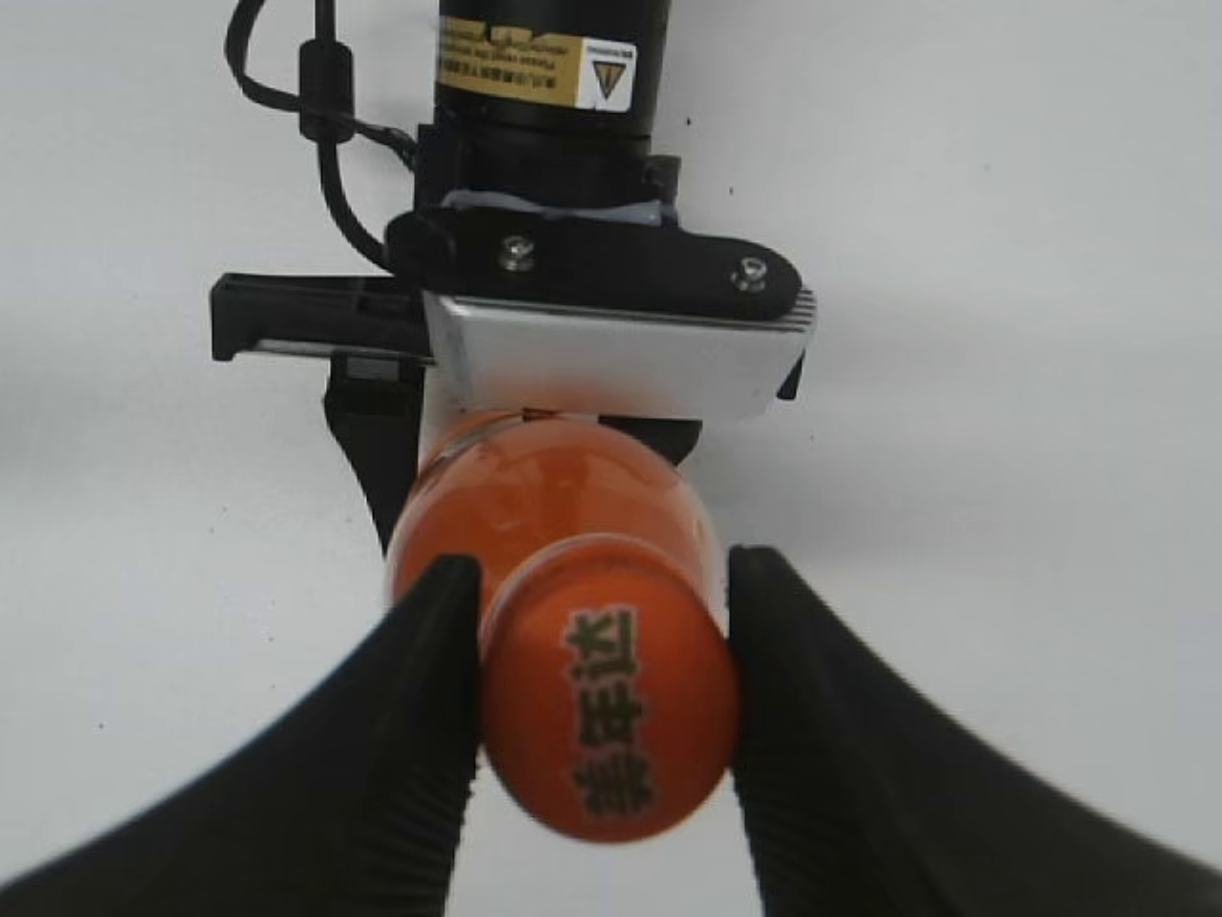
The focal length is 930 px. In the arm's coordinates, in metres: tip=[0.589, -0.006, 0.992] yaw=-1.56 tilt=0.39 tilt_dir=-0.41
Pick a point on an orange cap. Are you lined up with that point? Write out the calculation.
Orange cap: pixel (608, 688)
Where the gripper would land: (606, 621)
Offset right in the image ≈ -0.004 m
Offset up in the image ≈ -0.001 m
Image right, in the arm's axes = (cos(yaw), sin(yaw)) = (cos(-1.56), sin(-1.56)) = (0.011, -1.000)
Image up, in the arm's axes = (-sin(yaw), cos(yaw)) = (1.000, 0.011)
Move = offset right * image right + offset up * image up = -0.004 * (0.011, -1.000) + (-0.001) * (1.000, 0.011) = (-0.001, 0.004) m
Target = tip + move = (0.589, -0.006) + (-0.001, 0.004) = (0.588, -0.002) m
Length of the move = sqrt((-0.001)^2 + 0.004^2) = 0.004 m
Lined up (within 0.02 m)? 0.004 < 0.02, so yes
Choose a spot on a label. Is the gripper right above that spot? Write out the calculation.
Label: pixel (506, 62)
Where the gripper would land: (606, 621)
Offset right in the image ≈ -0.004 m
Offset up in the image ≈ 0.098 m
Image right, in the arm's axes = (cos(yaw), sin(yaw)) = (cos(-1.56), sin(-1.56)) = (0.011, -1.000)
Image up, in the arm's axes = (-sin(yaw), cos(yaw)) = (1.000, 0.011)
Move = offset right * image right + offset up * image up = -0.004 * (0.011, -1.000) + 0.098 * (1.000, 0.011) = (0.098, 0.005) m
Target = tip + move = (0.589, -0.006) + (0.098, 0.005) = (0.687, -0.001) m
Length of the move = sqrt(0.098^2 + 0.005^2) = 0.098 m
Lined up (within 0.02 m)? 0.098 >= 0.02, so no
